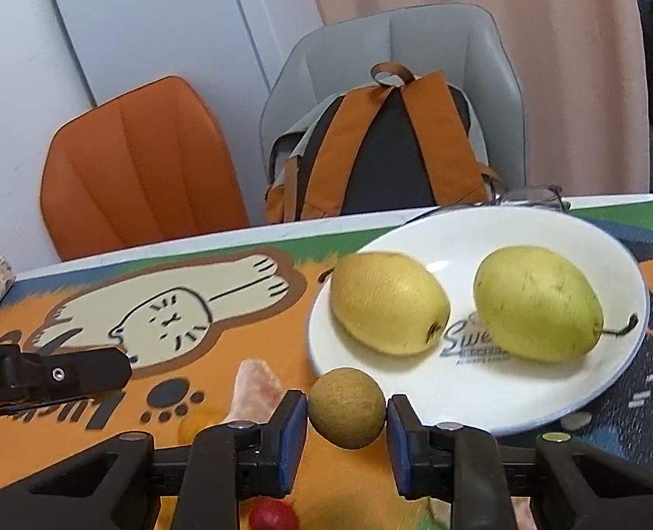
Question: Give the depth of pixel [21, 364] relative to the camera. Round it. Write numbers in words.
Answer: Five inches

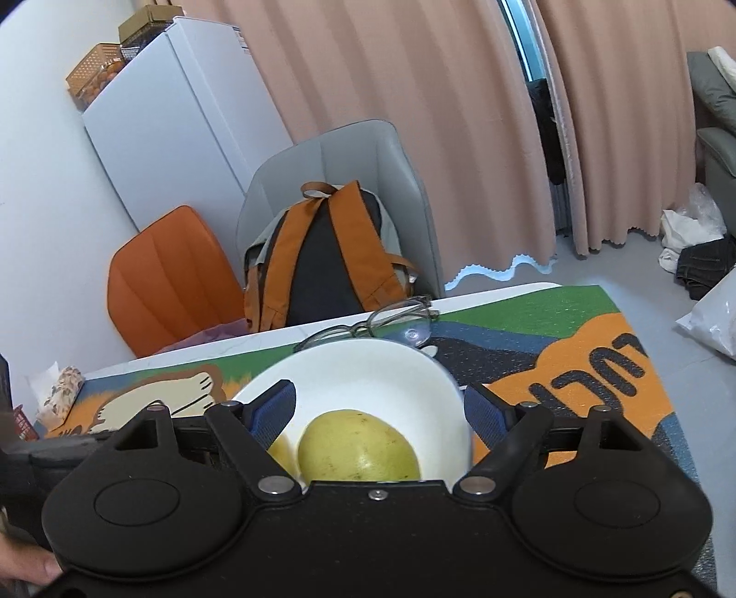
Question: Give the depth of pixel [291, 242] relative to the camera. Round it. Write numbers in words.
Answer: Twenty-five inches

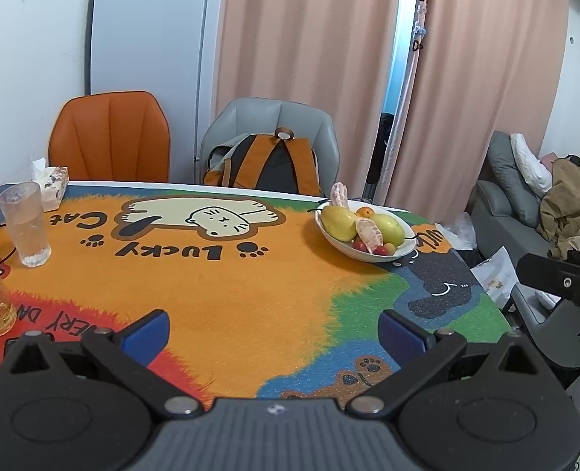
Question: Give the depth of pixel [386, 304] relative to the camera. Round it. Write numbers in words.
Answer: Nineteen inches

